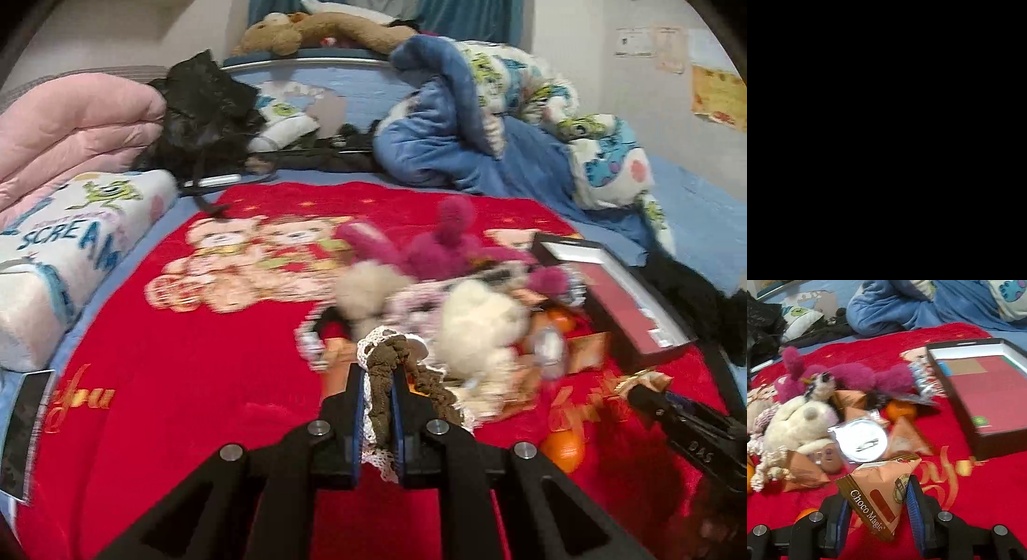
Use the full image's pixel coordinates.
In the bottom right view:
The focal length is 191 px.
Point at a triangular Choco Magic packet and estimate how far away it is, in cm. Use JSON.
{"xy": [877, 500], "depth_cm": 9.9}
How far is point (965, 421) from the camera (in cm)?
20.2
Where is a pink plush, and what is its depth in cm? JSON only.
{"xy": [855, 376], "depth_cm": 25.6}
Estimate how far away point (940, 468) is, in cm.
18.1
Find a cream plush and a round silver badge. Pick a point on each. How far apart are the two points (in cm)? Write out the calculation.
Cream plush: pixel (800, 423), depth ≈ 22.0 cm
Round silver badge: pixel (863, 443), depth ≈ 21.7 cm
Difference across the image ≈ 8.2 cm
Depth difference = 22.0 - 21.7 = 0.3 cm
Total distance = sqrt(difference across the image^2 + depth difference^2) = sqrt(8.2^2 + 0.3^2) = 8.2 cm
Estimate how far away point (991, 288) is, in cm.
55.3
